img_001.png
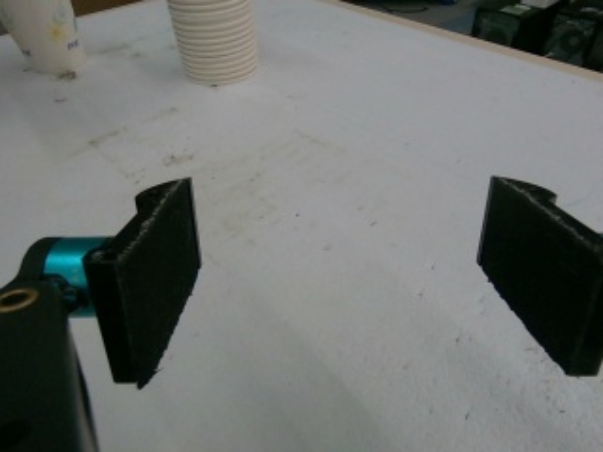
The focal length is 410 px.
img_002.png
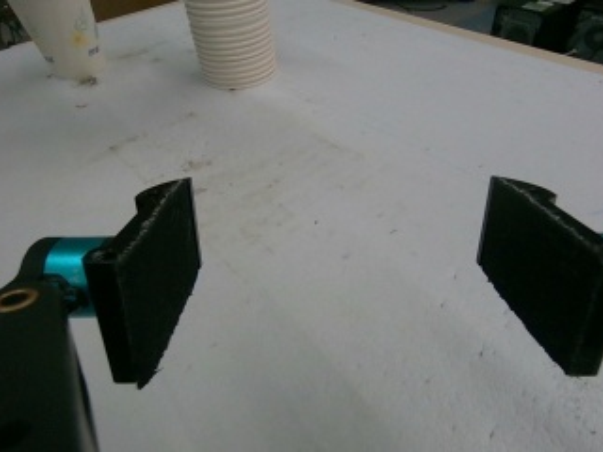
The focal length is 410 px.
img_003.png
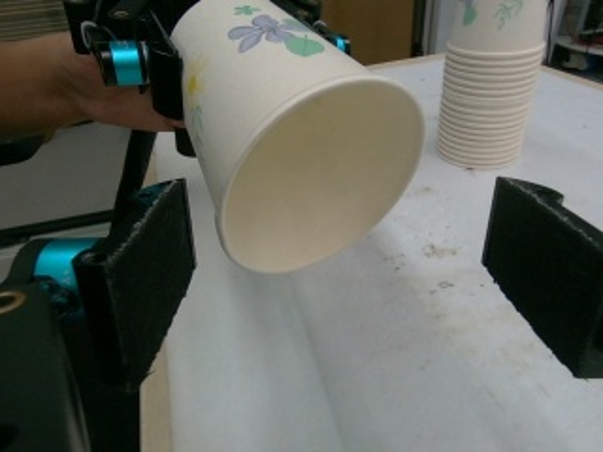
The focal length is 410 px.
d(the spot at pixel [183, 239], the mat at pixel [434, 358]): 15.2 cm
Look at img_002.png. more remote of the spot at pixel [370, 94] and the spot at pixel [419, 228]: The spot at pixel [370, 94]
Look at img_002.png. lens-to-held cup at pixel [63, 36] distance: 39.0 cm
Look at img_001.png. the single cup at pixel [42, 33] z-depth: 38.6 cm
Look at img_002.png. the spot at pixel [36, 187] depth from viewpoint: 28.5 cm
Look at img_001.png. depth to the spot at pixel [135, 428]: 15.9 cm
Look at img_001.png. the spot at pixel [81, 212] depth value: 25.4 cm
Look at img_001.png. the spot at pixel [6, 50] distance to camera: 46.4 cm
